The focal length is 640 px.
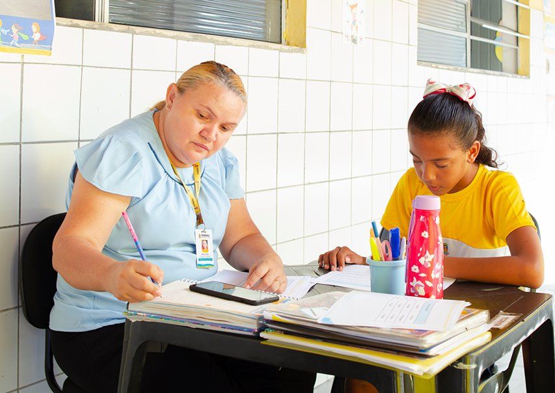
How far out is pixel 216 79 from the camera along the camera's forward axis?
1.76 meters

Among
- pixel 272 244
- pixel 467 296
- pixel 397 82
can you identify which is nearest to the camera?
pixel 467 296

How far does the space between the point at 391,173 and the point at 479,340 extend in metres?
2.82

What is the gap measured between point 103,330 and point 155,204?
1.16ft

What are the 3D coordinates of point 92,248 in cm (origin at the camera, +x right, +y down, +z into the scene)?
(-43, 12, 146)

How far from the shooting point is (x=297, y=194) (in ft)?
10.2

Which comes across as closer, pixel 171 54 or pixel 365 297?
pixel 365 297

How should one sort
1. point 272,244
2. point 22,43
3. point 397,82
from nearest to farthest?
point 22,43 → point 272,244 → point 397,82

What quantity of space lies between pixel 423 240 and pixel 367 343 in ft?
1.19

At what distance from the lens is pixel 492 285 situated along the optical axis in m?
1.64

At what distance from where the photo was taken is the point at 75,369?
5.38ft

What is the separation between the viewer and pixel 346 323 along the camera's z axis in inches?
42.3

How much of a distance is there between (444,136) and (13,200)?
1.31 meters

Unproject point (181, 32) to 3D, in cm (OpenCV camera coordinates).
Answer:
(-38, -64, 248)

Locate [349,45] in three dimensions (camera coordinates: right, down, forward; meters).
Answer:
(0.38, -0.80, 3.36)

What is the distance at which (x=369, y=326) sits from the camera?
1.06m

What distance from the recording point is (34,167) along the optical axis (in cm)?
196

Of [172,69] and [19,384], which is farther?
[172,69]

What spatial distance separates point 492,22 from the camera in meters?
5.40

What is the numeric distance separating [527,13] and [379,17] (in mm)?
2756

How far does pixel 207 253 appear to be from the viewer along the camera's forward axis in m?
1.82

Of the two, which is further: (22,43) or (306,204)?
(306,204)

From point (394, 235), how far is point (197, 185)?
0.66 meters
